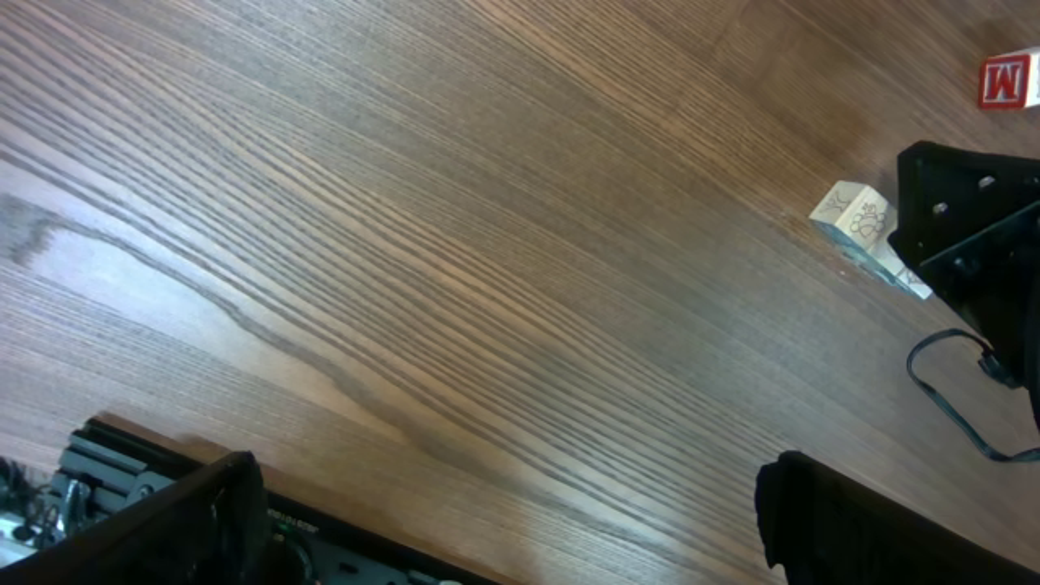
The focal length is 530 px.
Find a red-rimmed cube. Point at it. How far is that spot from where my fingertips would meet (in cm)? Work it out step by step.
Where the fingertips would meet: pixel (515, 481), depth ≈ 9.5 cm
Red-rimmed cube: pixel (1009, 90), depth ≈ 31.5 cm
Forward = object depth - fingertip depth = 31.5 - 9.5 = 22.0 cm
Right of the fingertips ≈ 29.6 cm
Down from the fingertips ≈ -15.7 cm
Distance = √(forward² + right² + down²) = √(22.0² + 29.6² + (-15.7)²) = 40.1 cm
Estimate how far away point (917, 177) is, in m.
0.292
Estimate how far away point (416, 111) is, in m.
0.311
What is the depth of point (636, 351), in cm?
37.0
